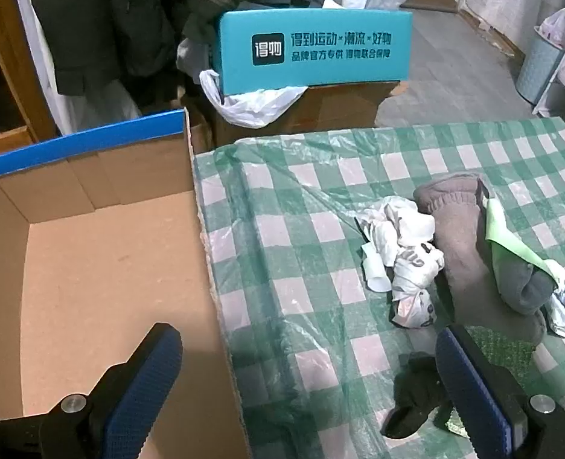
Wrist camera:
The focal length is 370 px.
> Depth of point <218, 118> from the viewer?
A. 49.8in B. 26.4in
B
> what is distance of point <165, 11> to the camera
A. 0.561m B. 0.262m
A
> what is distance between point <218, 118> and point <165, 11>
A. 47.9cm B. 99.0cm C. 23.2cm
C
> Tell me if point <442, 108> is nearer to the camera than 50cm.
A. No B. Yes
A
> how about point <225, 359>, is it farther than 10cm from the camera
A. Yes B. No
A
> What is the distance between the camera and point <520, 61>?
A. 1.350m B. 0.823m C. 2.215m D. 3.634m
A
